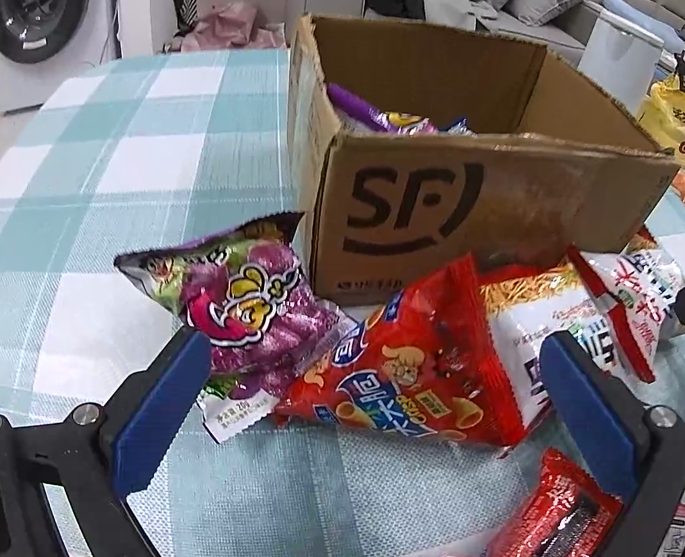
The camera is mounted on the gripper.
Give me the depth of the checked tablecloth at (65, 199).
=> 24.3 centimeters
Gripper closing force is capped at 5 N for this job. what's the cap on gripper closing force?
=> 5 N
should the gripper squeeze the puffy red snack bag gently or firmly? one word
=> Gently
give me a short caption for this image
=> Gripper facing snack bags on a table
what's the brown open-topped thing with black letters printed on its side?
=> It's a cardboard box.
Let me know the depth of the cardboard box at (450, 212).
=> 16.6 centimeters
